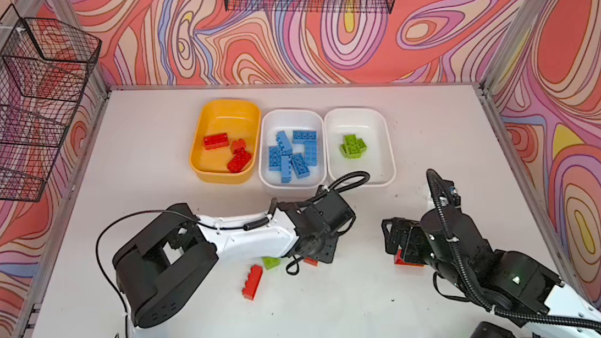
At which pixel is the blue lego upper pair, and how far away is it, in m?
(284, 147), 1.065 m
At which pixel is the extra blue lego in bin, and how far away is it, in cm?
(299, 165), 103.2 cm
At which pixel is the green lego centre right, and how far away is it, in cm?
(355, 152), 104.2 cm
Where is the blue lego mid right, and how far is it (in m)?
(298, 136), 1.089 m
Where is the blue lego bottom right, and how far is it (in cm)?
(298, 164), 103.2 cm
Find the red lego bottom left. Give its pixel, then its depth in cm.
(253, 279), 84.3 cm
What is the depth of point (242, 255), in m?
0.564
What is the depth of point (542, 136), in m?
1.029
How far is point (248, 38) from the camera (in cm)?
116.5
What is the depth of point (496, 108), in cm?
125.7
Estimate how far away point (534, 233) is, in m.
0.946
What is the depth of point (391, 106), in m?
1.211
